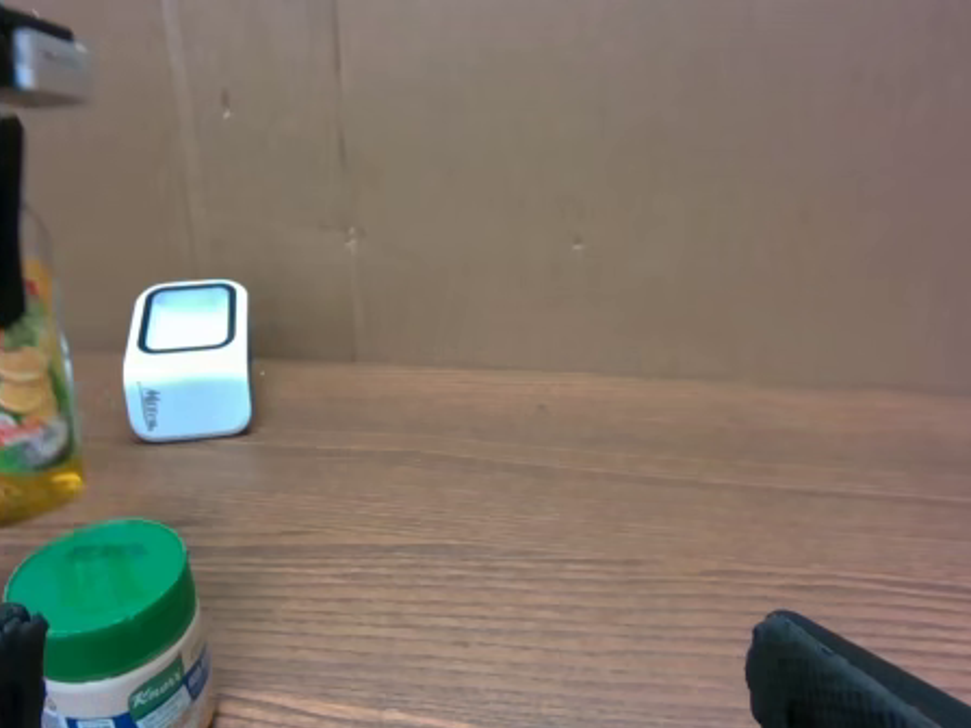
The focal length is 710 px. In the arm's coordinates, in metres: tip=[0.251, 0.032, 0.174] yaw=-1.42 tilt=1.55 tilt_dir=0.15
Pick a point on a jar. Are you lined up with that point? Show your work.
Jar: at (105, 581)
Where the gripper would land if lowered straight down: below the image
Gap right in the image ≈ -0.118 m
Gap up in the image ≈ 0.132 m
Image right, in the arm's axes = (cos(yaw), sin(yaw)) = (cos(-1.42), sin(-1.42)) = (0.150, -0.989)
Image up, in the arm's axes = (-sin(yaw), cos(yaw)) = (0.989, 0.150)
Move = gap right × image right + gap up × image up = -0.118 × (0.150, -0.989) + 0.132 × (0.989, 0.150) = (0.113, 0.137) m
Goal = tip + move = (0.251, 0.032) + (0.113, 0.137) = (0.364, 0.169) m
Distance to move = √(0.113² + 0.137²) = 0.178 m
Lined up (within 0.02 m)? 0.178 ≥ 0.02, so no
